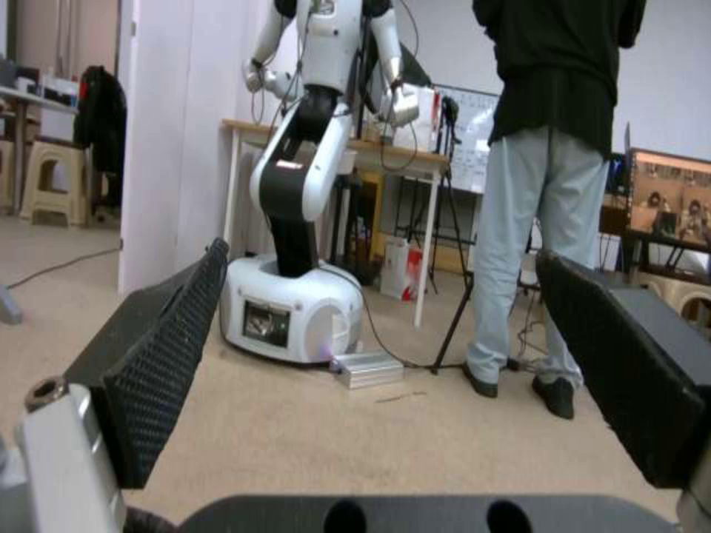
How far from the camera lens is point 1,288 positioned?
1167mm

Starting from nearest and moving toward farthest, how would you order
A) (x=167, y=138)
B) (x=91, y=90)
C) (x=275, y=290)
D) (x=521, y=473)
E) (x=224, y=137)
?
1. (x=521, y=473)
2. (x=275, y=290)
3. (x=167, y=138)
4. (x=224, y=137)
5. (x=91, y=90)

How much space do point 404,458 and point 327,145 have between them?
2.503 ft

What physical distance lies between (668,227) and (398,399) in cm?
152.5

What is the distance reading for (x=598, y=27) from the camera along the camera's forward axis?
42.28 inches

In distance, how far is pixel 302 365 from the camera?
124.2 centimetres

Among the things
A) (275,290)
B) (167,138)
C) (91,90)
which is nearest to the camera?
(275,290)

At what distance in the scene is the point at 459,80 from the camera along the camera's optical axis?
390.4 centimetres

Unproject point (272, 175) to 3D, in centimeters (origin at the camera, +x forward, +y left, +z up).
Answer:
(114.7, 26.7, 21.7)

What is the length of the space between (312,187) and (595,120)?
88.5 cm

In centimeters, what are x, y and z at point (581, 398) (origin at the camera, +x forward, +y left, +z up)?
(142.0, -89.2, -39.5)

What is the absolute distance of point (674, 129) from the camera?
11.772 ft

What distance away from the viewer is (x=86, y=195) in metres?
2.67

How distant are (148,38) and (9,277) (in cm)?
95.4

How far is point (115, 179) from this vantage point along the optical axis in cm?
307.7

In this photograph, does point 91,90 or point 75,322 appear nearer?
point 75,322

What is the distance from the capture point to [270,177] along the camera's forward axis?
3.768ft

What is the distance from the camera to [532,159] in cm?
116.2

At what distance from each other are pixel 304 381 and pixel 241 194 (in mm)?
1391

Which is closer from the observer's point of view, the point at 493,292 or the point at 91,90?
the point at 493,292

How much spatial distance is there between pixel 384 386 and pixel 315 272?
382mm

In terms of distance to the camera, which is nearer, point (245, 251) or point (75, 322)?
point (75, 322)

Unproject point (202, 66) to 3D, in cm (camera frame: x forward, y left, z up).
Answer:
(178.3, 76.8, 74.7)
